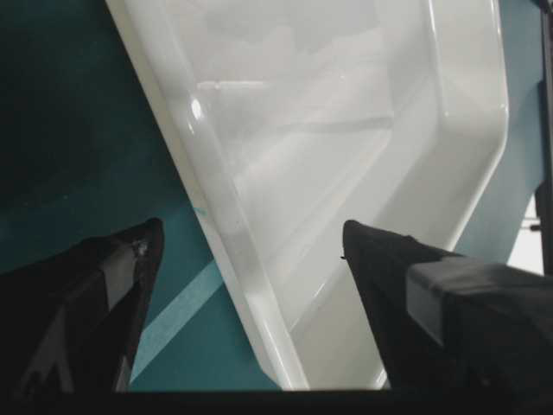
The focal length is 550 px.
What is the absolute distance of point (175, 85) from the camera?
0.517ft

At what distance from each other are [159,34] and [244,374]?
13.9 centimetres

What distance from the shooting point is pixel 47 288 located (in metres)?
0.093

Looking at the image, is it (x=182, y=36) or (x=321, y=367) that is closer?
(x=182, y=36)

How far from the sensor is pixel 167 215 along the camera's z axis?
0.581ft

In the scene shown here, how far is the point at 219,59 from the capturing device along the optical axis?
0.184 m

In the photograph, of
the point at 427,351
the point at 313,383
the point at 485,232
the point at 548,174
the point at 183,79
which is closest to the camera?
the point at 427,351

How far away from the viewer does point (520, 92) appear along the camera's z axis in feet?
1.637

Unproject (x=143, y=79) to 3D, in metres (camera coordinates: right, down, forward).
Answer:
(-0.034, -0.034, 0.153)

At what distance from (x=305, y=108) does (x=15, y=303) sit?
0.526 feet

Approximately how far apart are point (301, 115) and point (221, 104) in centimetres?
4.9

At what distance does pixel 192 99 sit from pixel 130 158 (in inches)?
1.00

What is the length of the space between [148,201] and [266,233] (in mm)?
60

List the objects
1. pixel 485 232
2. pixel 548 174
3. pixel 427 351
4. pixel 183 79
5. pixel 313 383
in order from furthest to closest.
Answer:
pixel 548 174 → pixel 485 232 → pixel 313 383 → pixel 183 79 → pixel 427 351

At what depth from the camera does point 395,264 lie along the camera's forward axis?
11.7 centimetres

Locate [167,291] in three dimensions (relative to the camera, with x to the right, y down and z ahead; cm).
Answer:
(-3.3, 2.9, 18.0)

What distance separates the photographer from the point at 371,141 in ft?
0.909

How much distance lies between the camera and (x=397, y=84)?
0.295 meters

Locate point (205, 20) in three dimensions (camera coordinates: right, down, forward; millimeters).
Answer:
(-20, -59, 177)

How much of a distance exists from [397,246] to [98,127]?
0.087 metres

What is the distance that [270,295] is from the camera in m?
0.166

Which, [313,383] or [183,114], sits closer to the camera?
[183,114]
